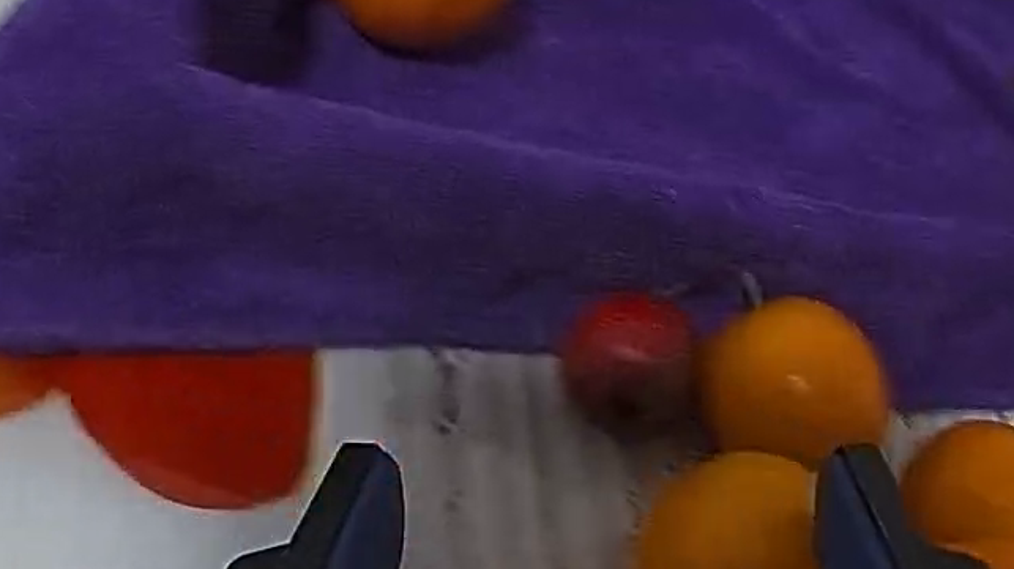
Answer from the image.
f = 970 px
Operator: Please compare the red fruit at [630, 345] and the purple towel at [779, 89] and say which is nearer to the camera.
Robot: red fruit
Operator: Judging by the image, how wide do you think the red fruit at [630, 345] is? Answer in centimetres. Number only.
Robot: 2.1
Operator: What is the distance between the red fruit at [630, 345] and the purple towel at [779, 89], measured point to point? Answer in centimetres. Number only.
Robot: 11.2
